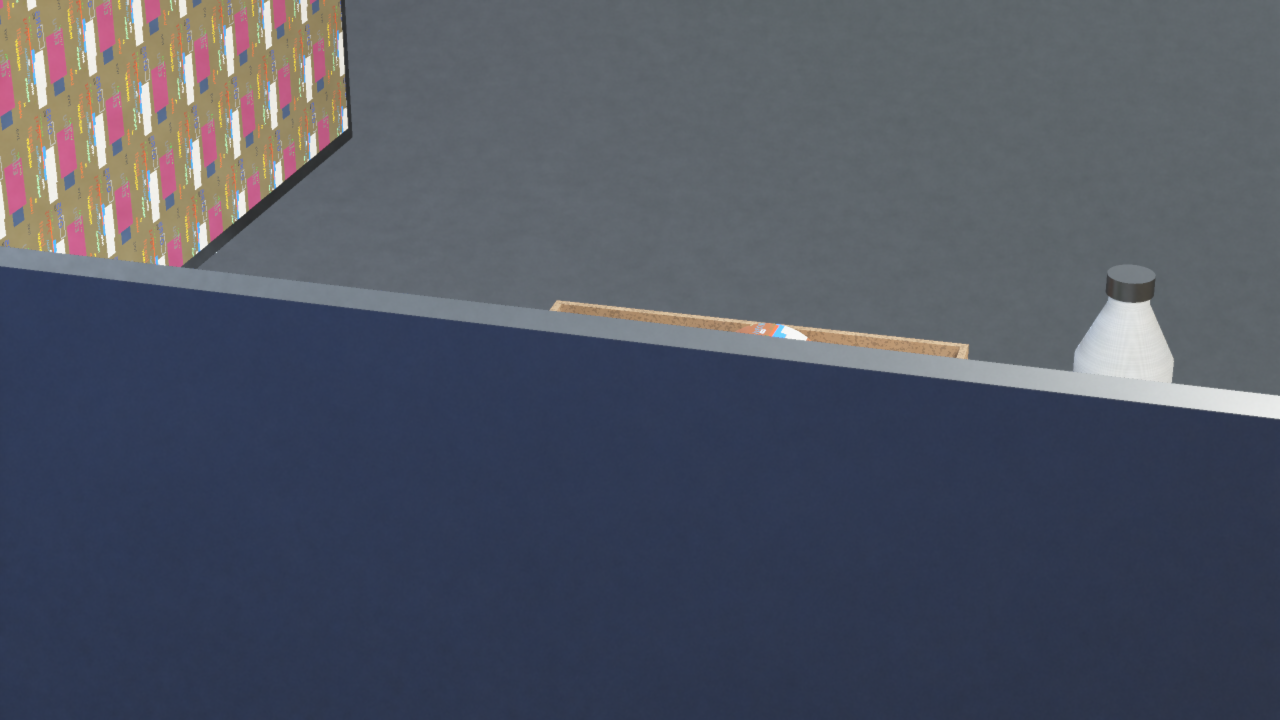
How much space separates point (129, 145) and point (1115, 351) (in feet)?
2.12

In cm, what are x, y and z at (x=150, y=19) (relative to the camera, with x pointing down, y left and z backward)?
(-22.2, 31.9, -163.0)

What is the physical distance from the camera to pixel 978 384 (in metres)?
0.98

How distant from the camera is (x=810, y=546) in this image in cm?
103.1

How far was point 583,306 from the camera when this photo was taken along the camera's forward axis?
1804mm

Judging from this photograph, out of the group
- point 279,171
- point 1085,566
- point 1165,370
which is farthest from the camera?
point 279,171

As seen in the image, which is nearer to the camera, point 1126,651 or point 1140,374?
point 1126,651

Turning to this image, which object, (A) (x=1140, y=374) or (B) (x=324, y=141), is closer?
(A) (x=1140, y=374)

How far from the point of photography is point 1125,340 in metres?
1.56

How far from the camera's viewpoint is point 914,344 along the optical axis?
1.75 m

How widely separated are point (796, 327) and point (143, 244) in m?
0.46

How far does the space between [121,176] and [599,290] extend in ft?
8.83

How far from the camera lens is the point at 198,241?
68.41 inches

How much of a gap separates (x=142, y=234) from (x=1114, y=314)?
63.7 cm

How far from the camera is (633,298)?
4267mm

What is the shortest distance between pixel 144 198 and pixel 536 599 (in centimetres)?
67.3

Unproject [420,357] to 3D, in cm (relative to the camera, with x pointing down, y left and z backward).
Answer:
(-0.1, 9.2, -104.5)

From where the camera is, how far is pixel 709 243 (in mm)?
4482

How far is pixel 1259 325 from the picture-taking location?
4.16 m

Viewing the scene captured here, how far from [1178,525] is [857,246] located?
11.491ft

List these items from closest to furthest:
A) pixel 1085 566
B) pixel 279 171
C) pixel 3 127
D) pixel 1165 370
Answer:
pixel 1085 566, pixel 3 127, pixel 1165 370, pixel 279 171

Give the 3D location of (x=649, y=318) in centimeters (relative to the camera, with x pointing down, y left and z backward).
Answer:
(-3.0, -0.7, -179.4)
